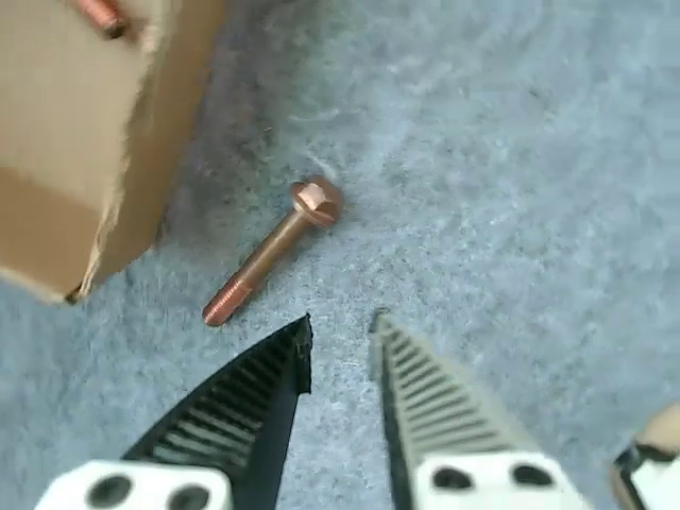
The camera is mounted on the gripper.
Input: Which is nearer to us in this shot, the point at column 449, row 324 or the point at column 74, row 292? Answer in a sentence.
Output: Comparing the point at column 449, row 324 with the point at column 74, row 292, the nearer to the camera is the point at column 74, row 292.
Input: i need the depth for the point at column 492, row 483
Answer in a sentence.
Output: Relative to the camera, the point at column 492, row 483 sits at a depth of 7.7 cm.
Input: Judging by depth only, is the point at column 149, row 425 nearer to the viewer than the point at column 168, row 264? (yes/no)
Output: No.
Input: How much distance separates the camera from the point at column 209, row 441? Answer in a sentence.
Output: The z-distance from the camera to the point at column 209, row 441 is 8.5 cm.
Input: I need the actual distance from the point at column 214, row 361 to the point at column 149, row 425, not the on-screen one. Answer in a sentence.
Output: From the point at column 214, row 361 to the point at column 149, row 425 it is 5.1 cm.
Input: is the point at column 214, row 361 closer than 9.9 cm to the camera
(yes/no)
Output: No.
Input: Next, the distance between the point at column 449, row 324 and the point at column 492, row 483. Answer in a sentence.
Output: Taking depth into account, the point at column 449, row 324 and the point at column 492, row 483 are 11.1 cm apart.
